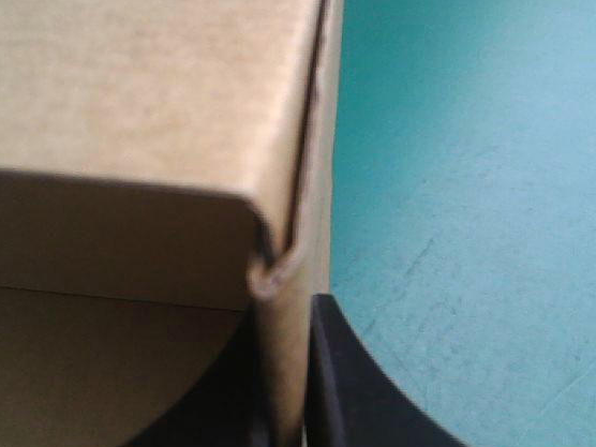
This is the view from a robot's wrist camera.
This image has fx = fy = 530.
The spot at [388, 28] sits 34.8 centimetres from the camera.
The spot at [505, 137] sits 29.5 centimetres from the camera.
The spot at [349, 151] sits 29.4 centimetres from the camera.
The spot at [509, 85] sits 31.7 centimetres from the camera.
